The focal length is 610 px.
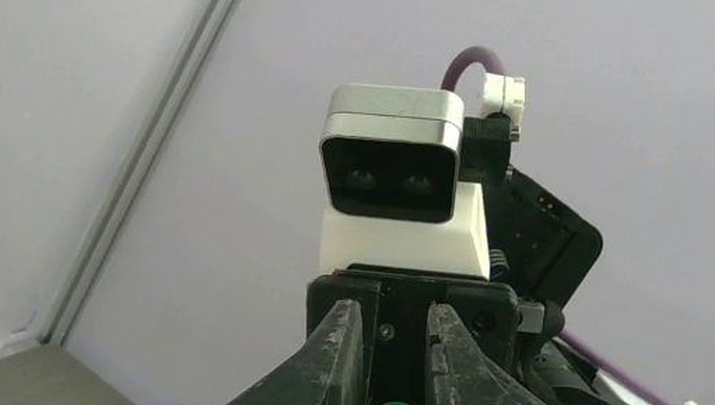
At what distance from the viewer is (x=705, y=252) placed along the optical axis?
0.653 m

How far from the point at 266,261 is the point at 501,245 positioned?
578 mm

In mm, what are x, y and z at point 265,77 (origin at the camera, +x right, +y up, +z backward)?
(-117, 159, -801)

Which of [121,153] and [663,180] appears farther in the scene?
[121,153]

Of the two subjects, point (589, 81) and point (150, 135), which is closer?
point (589, 81)

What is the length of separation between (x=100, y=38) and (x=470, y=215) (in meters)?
0.597

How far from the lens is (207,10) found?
2.581ft

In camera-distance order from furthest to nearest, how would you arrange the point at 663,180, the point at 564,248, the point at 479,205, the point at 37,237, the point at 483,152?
the point at 37,237, the point at 663,180, the point at 564,248, the point at 479,205, the point at 483,152

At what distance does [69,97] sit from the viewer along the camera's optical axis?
68.7 cm

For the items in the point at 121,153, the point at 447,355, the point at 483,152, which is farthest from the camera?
the point at 121,153

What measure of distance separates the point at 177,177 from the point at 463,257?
701 mm

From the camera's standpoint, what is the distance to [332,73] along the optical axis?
0.775 meters

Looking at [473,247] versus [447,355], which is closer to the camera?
[447,355]

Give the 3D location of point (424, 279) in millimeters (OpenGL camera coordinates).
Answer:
(21, -24, -189)

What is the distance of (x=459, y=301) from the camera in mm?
181

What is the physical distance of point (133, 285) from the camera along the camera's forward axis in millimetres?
867

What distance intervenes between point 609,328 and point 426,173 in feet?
1.943

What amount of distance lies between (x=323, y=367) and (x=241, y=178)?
73.3cm

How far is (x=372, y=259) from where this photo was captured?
0.206 metres

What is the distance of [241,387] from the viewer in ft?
2.699

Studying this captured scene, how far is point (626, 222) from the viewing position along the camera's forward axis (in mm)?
677

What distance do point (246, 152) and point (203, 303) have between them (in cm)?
21.5

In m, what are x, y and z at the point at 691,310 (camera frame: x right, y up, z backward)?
(0.383, -0.123, -0.657)
